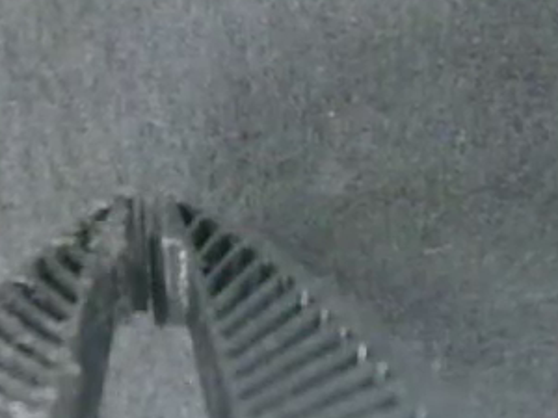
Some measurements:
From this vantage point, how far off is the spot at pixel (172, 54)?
Looking through the camera, the spot at pixel (172, 54) is about 14.1 centimeters away.
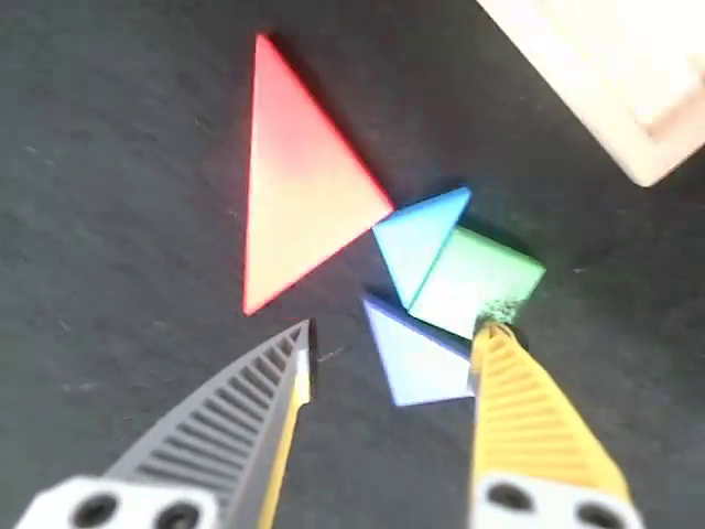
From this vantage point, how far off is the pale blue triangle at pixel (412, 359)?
Looking through the camera, the pale blue triangle at pixel (412, 359) is about 18.4 centimeters away.
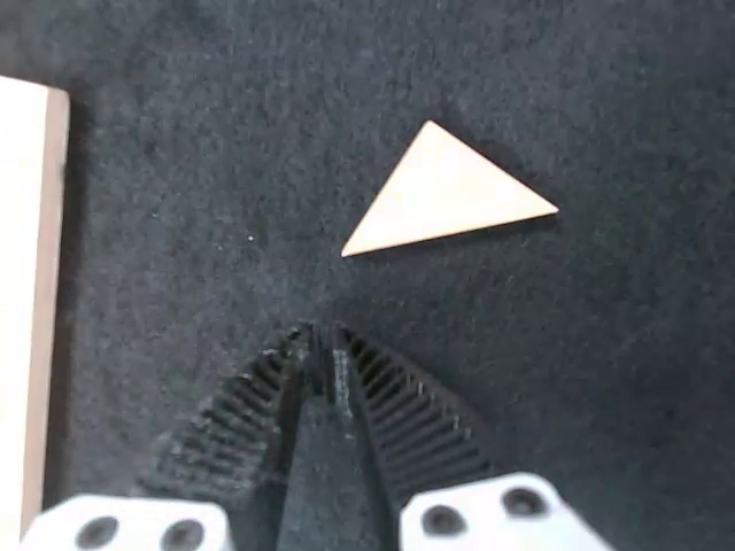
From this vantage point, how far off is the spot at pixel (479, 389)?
Looking through the camera, the spot at pixel (479, 389) is about 13.0 centimeters away.
